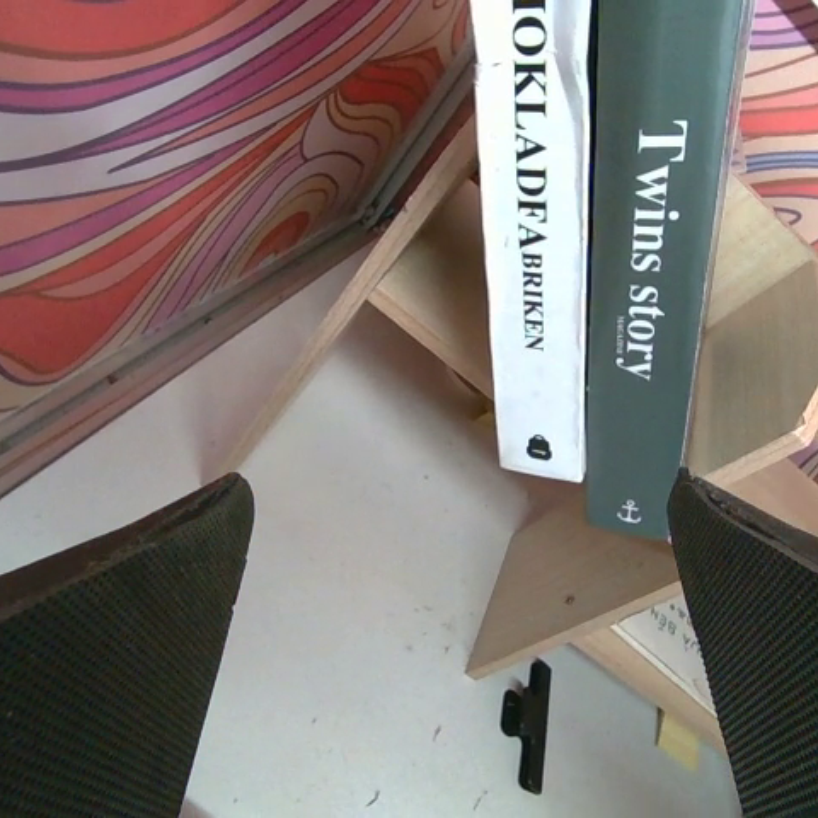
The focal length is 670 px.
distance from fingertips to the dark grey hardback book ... 5 inches
